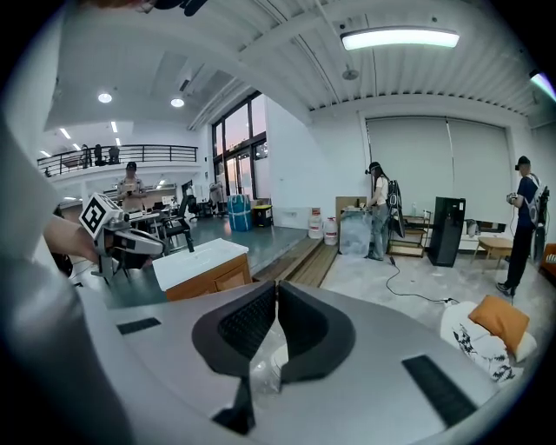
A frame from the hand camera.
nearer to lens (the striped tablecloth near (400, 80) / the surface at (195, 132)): striped tablecloth not found
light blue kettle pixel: not in frame
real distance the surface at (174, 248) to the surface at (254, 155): 12.2 ft
